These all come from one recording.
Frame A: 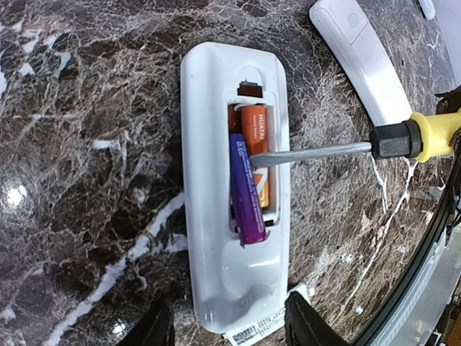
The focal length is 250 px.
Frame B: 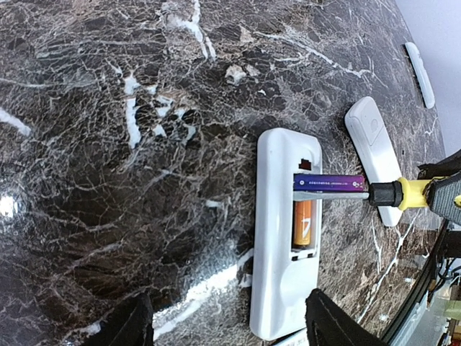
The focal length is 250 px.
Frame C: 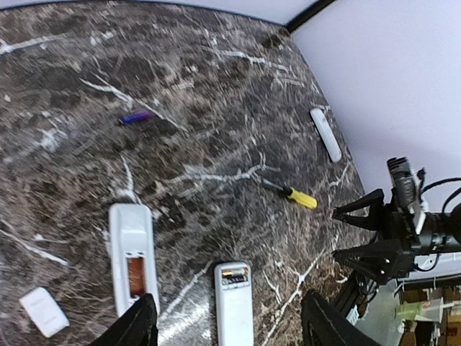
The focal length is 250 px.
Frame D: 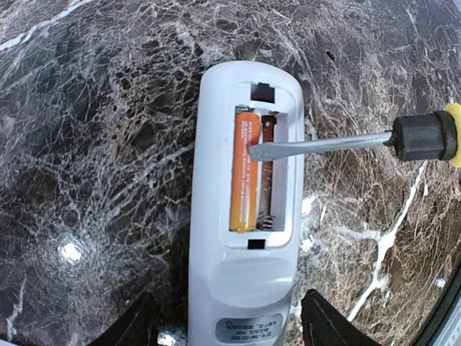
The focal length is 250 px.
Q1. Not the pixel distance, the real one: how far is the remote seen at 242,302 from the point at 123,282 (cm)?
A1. 5.1 centimeters.

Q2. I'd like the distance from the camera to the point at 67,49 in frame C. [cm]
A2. 27.1 centimeters.

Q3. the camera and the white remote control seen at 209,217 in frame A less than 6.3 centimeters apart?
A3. No.

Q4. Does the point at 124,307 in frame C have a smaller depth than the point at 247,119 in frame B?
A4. No.

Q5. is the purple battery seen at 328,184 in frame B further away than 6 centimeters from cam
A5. Yes.

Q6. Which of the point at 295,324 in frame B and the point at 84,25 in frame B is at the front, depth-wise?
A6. The point at 84,25 in frame B.

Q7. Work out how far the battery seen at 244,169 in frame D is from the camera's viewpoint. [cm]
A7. 8.7 centimeters.

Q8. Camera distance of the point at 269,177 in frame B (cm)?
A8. 13.3 centimeters.

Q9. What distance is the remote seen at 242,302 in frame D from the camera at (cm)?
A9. 8.3 centimeters.

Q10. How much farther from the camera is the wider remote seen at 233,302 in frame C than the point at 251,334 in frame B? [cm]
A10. 16.2 centimeters.

